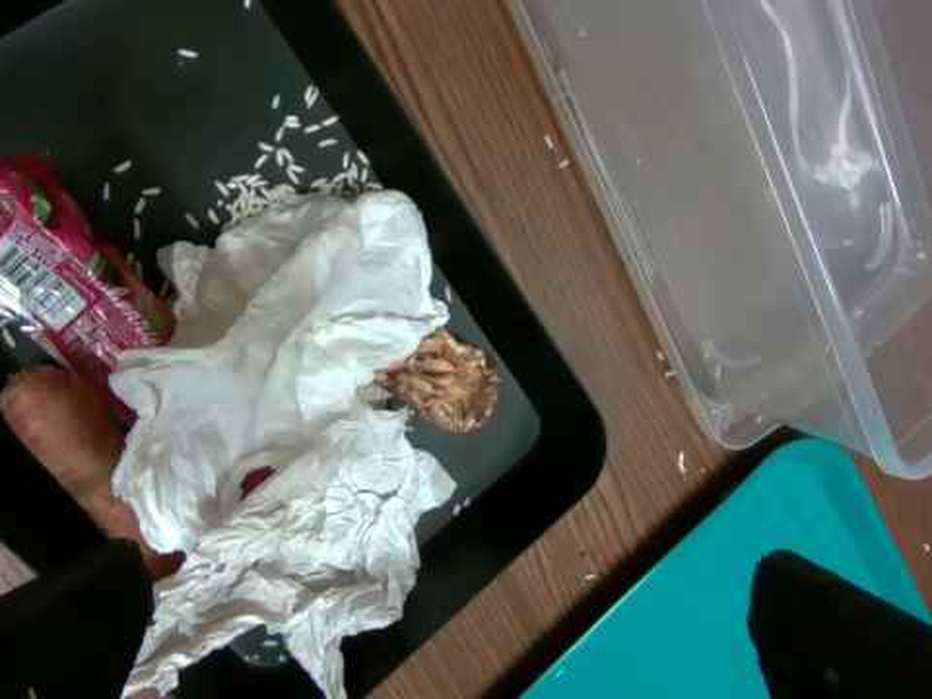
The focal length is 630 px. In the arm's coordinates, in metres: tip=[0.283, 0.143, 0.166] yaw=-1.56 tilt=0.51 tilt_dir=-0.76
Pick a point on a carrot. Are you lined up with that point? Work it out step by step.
Carrot: pixel (55, 410)
Spot straight below the gripper: (306, 408)
Gap right in the image ≈ -0.080 m
Gap up in the image ≈ 0.002 m
Image right, in the arm's axes = (cos(yaw), sin(yaw)) = (cos(-1.56), sin(-1.56)) = (0.011, -1.000)
Image up, in the arm's axes = (-sin(yaw), cos(yaw)) = (1.000, 0.011)
Move = gap right × image right + gap up × image up = -0.080 × (0.011, -1.000) + 0.002 × (1.000, 0.011) = (0.001, 0.080) m
Target = tip + move = (0.283, 0.143) + (0.001, 0.080) = (0.284, 0.223) m
Distance to move = √(0.001² + 0.080²) = 0.080 m
Lined up (within 0.02 m)? 0.080 ≥ 0.02, so no
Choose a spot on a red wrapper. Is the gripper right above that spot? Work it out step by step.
Red wrapper: pixel (98, 313)
Spot straight below the gripper: (306, 408)
Gap right in the image ≈ -0.064 m
Gap up in the image ≈ 0.034 m
Image right, in the arm's axes = (cos(yaw), sin(yaw)) = (cos(-1.56), sin(-1.56)) = (0.011, -1.000)
Image up, in the arm's axes = (-sin(yaw), cos(yaw)) = (1.000, 0.011)
Move = gap right × image right + gap up × image up = -0.064 × (0.011, -1.000) + 0.034 × (1.000, 0.011) = (0.033, 0.064) m
Target = tip + move = (0.283, 0.143) + (0.033, 0.064) = (0.316, 0.207) m
Distance to move = √(0.033² + 0.064²) = 0.072 m
Lined up (within 0.02 m)? 0.072 ≥ 0.02, so no
